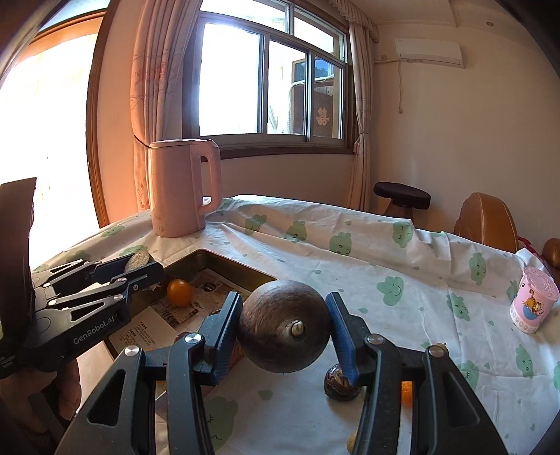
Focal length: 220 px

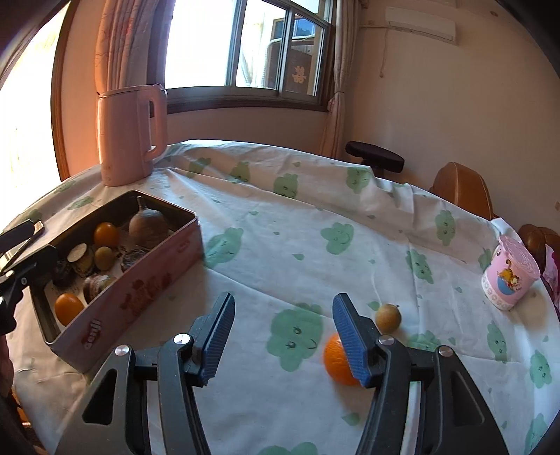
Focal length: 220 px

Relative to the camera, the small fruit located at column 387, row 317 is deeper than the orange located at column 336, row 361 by 37mm.
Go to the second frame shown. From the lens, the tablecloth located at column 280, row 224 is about 293mm away.
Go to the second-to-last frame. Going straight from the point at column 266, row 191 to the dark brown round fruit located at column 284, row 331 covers 1518mm.
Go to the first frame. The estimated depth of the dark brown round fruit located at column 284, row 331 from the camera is 85mm.
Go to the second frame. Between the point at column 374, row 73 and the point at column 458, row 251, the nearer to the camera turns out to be the point at column 458, row 251.
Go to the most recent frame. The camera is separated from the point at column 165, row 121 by 334mm.
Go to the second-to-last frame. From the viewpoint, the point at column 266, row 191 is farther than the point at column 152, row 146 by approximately 1176mm.
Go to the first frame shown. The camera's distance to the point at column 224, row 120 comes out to 1221mm.
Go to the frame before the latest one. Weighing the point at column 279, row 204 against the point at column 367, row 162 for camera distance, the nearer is the point at column 279, row 204.
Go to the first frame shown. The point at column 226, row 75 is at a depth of 1076mm.
